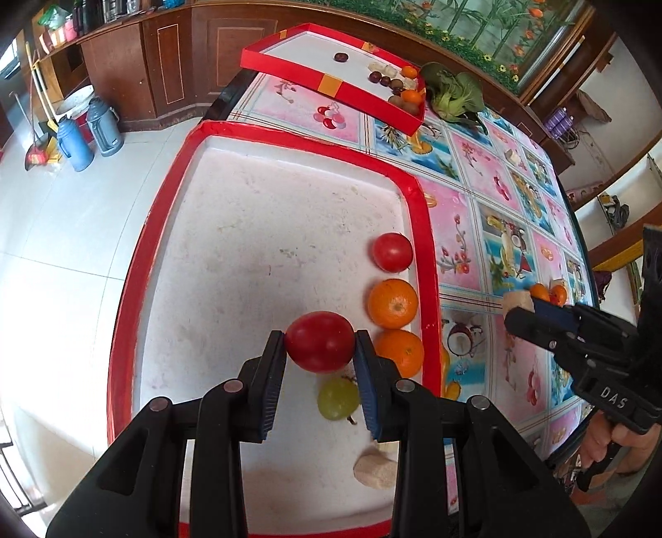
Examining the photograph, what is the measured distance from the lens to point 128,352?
0.363 ft

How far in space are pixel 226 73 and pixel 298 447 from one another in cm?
148.1

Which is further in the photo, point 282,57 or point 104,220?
point 104,220

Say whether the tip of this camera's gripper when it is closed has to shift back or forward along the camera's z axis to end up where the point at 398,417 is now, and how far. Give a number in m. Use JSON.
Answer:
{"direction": "back", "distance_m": 0.063}

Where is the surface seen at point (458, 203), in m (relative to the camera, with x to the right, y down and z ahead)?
(0.167, -0.081, 0.263)

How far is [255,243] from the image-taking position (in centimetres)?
17.5

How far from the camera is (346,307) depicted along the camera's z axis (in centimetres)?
17.9

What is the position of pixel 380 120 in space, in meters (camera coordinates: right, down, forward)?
(0.081, -0.197, 0.284)

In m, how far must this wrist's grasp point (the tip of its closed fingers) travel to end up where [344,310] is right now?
0.051

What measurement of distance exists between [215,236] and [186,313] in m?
0.057

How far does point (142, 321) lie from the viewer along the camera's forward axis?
5.07 inches

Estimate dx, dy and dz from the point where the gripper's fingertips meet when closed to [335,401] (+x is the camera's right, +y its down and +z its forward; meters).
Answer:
(0.010, 0.041, 0.004)

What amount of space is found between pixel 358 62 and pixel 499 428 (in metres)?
0.509

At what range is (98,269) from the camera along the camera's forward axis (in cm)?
78.0

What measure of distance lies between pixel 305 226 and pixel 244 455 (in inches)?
6.59

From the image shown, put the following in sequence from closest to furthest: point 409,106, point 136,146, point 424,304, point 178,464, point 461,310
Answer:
1. point 178,464
2. point 424,304
3. point 461,310
4. point 409,106
5. point 136,146

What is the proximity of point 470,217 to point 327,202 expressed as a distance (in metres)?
0.183

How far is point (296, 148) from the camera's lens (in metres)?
0.197

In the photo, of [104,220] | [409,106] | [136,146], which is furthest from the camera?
[136,146]

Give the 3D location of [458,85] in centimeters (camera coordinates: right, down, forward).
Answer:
(22.7, -30.0, 28.4)

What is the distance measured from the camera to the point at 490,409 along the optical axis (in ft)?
0.190

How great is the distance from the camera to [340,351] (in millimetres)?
106

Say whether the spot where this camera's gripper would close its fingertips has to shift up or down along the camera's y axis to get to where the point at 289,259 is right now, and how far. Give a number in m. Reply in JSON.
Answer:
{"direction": "up", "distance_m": 0.043}

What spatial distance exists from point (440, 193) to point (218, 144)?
0.237m

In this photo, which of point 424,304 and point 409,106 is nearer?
point 424,304

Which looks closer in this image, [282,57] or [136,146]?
[282,57]

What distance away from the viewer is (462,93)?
0.954 feet
